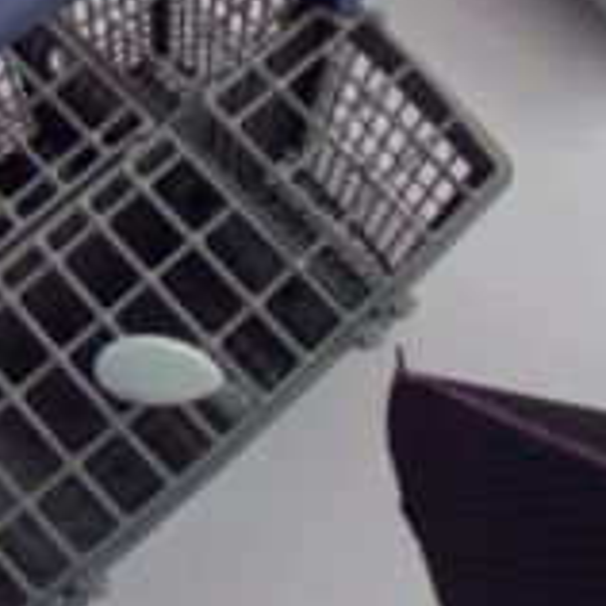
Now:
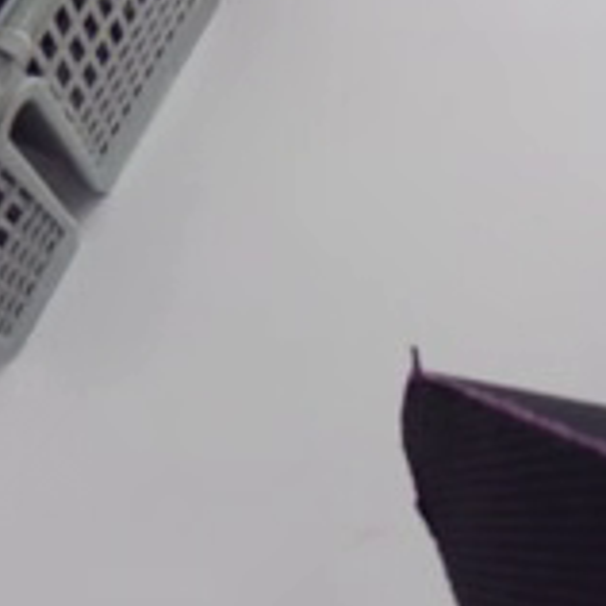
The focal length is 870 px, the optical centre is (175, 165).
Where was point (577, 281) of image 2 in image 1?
out of view
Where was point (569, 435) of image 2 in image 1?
on the gripper
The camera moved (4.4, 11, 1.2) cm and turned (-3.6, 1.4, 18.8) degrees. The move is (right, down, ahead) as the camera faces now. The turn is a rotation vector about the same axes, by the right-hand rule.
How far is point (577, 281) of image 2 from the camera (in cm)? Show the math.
In image 1: out of view, so can't triangulate
Depth ≈ 26.0 cm
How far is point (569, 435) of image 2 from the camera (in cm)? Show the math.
In image 1: it moves with the camera, so can't triangulate
Depth ≈ 6.5 cm
